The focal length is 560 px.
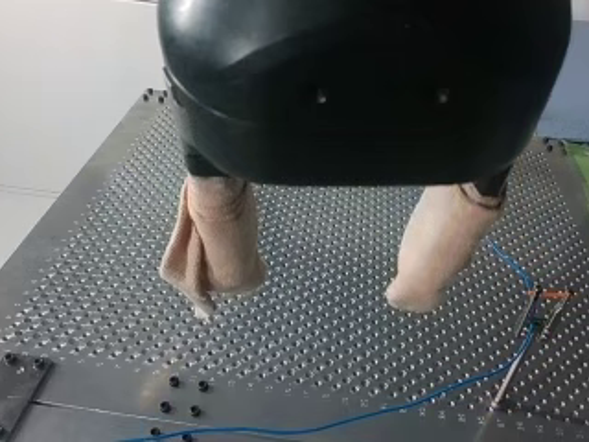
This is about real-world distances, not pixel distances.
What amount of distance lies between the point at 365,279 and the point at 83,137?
52.23 inches

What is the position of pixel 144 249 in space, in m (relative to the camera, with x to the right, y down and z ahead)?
(-0.198, 0.038, 0.740)

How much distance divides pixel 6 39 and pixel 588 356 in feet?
5.33

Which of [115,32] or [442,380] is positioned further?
[115,32]

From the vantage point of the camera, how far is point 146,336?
0.62 m

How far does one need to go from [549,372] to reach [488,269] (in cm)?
17.1

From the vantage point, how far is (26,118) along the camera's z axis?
1.74 metres

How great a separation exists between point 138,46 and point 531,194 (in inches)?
44.41

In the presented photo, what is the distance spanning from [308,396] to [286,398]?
0.076 feet

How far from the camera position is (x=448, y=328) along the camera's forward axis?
665 millimetres

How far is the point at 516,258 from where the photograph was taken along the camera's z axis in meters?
0.78

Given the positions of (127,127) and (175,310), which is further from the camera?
(127,127)

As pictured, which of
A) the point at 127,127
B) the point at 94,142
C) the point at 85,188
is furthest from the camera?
the point at 94,142

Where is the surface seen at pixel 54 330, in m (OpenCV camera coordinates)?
(-0.265, 0.121, 0.619)

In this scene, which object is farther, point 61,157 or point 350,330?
point 61,157

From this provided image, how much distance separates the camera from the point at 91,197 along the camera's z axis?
2.692ft

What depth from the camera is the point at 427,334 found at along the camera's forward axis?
2.151ft

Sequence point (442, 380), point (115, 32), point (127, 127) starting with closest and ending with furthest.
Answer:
point (442, 380) → point (127, 127) → point (115, 32)

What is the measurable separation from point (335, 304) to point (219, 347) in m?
0.15

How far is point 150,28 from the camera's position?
153.0cm

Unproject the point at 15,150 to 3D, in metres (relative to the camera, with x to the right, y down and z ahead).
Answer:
(-0.894, -0.227, 1.819)

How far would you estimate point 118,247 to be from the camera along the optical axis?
2.423 ft

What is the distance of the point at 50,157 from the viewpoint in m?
1.82
